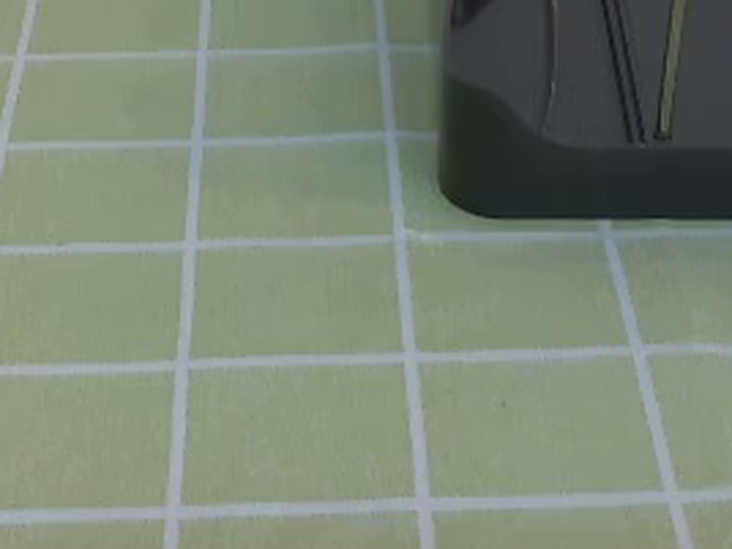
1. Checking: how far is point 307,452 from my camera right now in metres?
approx. 0.333 metres
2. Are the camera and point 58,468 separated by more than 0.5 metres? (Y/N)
N
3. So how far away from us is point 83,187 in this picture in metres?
approx. 0.398 metres
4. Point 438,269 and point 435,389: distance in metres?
approx. 0.039 metres
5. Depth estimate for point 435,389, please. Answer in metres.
approx. 0.346 metres
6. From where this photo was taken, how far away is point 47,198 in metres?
approx. 0.394 metres
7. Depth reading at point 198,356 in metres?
approx. 0.354 metres
